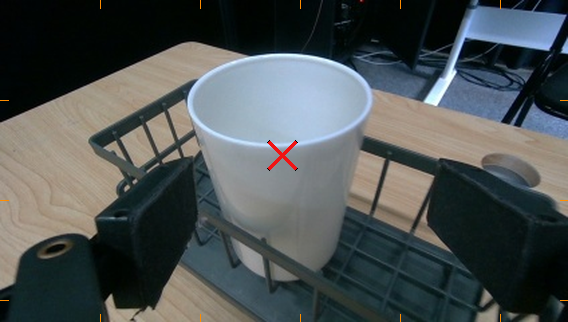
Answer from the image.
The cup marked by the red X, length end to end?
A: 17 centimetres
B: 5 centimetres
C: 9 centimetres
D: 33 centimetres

C

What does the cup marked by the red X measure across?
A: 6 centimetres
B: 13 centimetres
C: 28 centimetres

A

